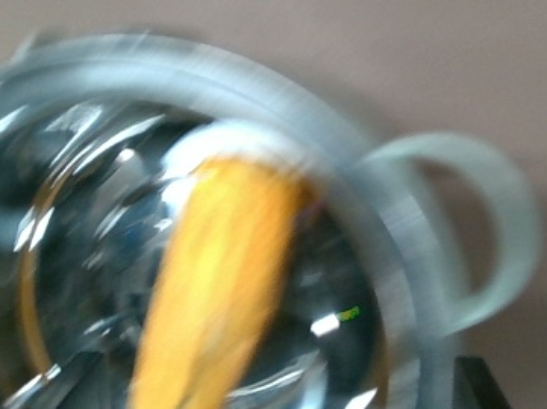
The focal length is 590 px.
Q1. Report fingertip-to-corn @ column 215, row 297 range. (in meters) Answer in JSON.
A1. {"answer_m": 0.070}

